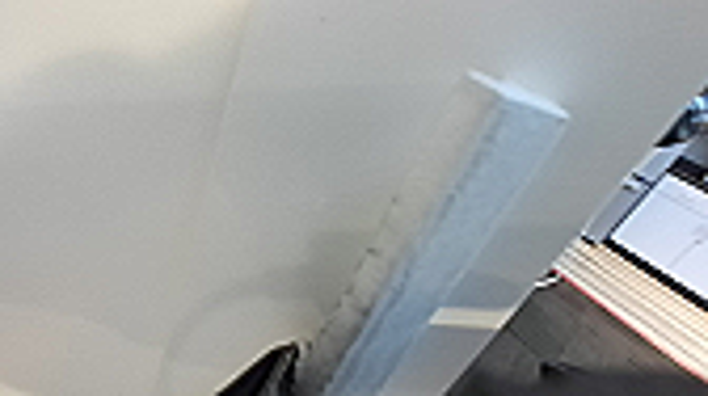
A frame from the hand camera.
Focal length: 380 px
Say the depth of the surface at 638,221. Measure in centimeters. Roughly is fine. Spell it out.
=> Three hundred seventeen centimetres
Work out how much farther the surface at 651,221 lies from the camera than the surface at 583,313 does. Measure in centimeters. Roughly is fine. Spell it out.
=> Eighty-six centimetres
What's the spatial distance between the surface at 575,351 and the surface at 533,343? Measure in centimeters. Roughly is fine. Spell it out.
=> Twenty-six centimetres
Tell me how far into the scene the surface at 587,330 sits, measured from the camera. Measure in centimeters. Roughly is fine. Spell it out.
=> Two hundred ten centimetres
